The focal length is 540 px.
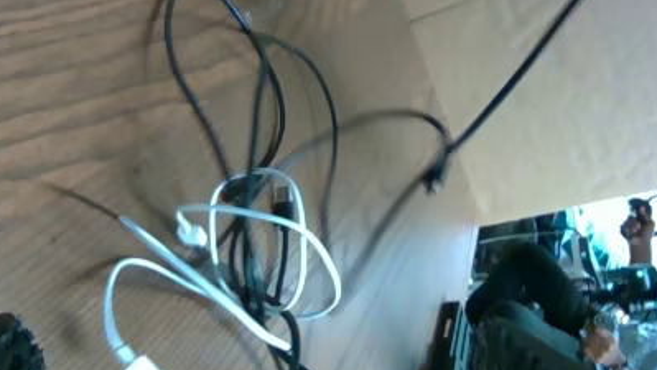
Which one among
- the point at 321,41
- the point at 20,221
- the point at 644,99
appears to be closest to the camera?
the point at 20,221

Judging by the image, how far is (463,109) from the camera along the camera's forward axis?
98.3cm

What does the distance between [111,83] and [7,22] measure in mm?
65

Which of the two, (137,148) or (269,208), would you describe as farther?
(269,208)

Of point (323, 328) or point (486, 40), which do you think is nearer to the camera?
point (323, 328)

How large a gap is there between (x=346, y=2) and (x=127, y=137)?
18.08 inches

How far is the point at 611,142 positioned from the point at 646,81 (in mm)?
108

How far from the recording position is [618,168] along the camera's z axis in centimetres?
96.0

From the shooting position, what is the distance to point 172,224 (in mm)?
310

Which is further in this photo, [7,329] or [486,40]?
[486,40]

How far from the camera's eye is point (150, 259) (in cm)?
28.9

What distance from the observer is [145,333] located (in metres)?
0.27

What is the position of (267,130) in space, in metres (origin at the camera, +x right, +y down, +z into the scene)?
(-0.051, -0.044, 0.433)

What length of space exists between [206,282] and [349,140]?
0.30 metres

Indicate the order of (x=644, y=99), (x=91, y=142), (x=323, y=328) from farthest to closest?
1. (x=644, y=99)
2. (x=323, y=328)
3. (x=91, y=142)

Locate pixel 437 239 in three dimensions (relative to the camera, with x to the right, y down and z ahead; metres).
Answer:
(0.146, 0.074, 0.770)

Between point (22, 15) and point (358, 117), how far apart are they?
41.8cm

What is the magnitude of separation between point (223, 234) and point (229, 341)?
68mm

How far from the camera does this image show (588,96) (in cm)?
92.2

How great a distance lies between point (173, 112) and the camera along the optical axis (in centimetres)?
33.4

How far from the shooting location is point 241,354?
0.34 metres

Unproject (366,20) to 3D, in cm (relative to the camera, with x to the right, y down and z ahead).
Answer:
(4.9, -22.5, 73.3)

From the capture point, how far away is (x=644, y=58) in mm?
877
